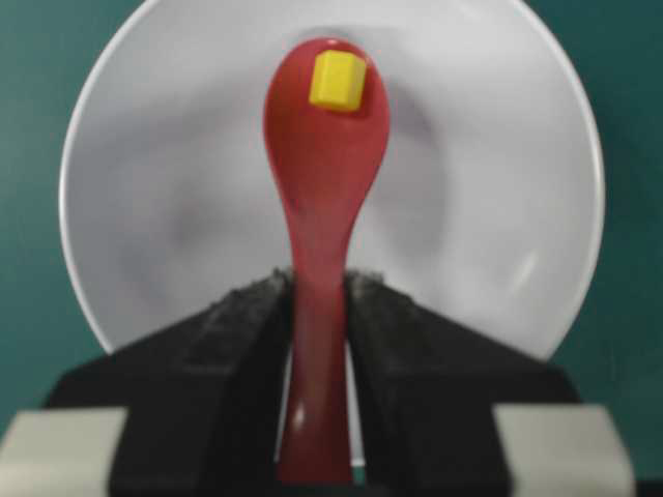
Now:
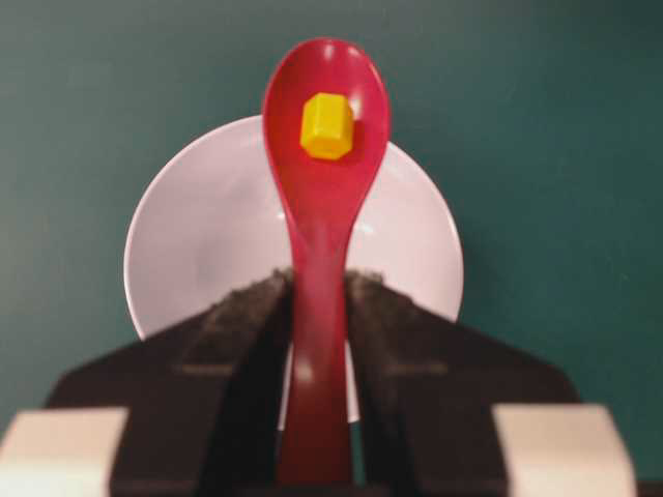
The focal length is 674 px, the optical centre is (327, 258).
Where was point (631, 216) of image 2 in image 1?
out of view
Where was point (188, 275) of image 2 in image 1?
[176, 213]
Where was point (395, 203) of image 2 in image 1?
[478, 62]
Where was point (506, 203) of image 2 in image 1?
[650, 29]
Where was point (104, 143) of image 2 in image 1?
[40, 16]
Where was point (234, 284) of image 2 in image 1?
[248, 211]
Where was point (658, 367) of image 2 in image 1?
out of view
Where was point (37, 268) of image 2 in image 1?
out of view
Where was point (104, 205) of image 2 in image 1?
[55, 111]
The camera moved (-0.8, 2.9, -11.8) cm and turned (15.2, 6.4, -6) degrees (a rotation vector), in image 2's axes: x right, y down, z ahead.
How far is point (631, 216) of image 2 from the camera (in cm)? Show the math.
Match in image 1: out of view, so can't triangulate
Depth by eye: about 40.5 cm
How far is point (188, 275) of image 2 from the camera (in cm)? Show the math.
Match in image 1: (176, 213)
Lens distortion: small
Corrected for the turn = (176, 213) rotated by (-15.2, -6.4, 6) degrees = (88, 374)
Shift in x = 88 - 188 = -100 px
Pixels from centre = 88 - 327 = -239 px
Depth = (focal length * move right - pixels from centre * move ahead) / shift = (674 * (-0.8) - (-239) * (-11.8)) / (-100) = (-539.2 - 2820.2) / (-100) = -3359.4 / (-100) = 33.6 cm
